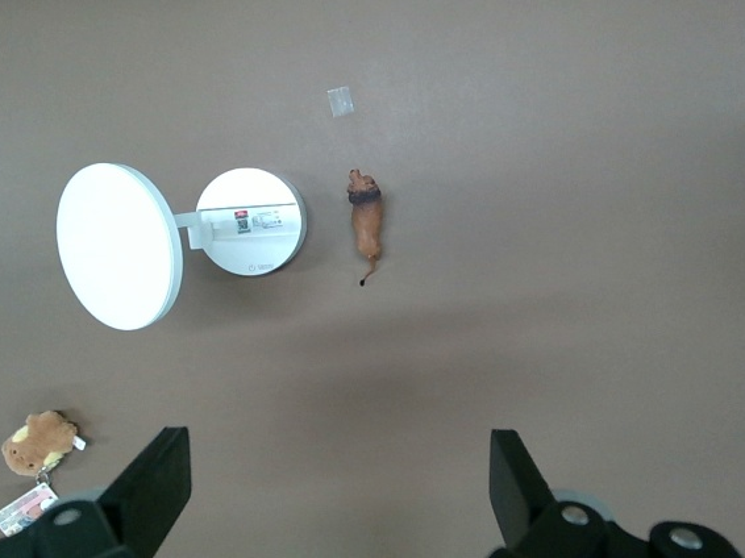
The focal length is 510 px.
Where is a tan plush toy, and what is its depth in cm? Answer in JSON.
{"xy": [37, 446], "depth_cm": 60.1}
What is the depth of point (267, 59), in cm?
56.4
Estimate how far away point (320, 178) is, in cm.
57.5
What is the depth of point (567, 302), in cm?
57.4
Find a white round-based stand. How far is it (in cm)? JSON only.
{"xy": [120, 245], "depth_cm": 34.8}
